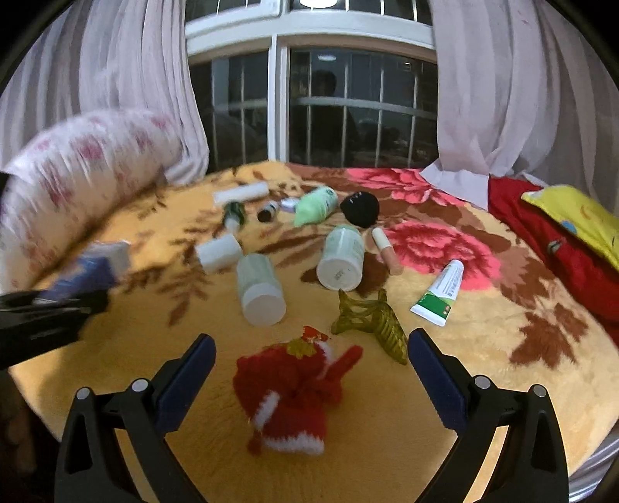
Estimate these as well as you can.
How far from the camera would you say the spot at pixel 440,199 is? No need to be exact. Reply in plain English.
46 centimeters.

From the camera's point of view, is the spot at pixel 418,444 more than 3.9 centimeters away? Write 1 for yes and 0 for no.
1

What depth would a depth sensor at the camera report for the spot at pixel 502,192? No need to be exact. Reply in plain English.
Approximately 41 centimeters.

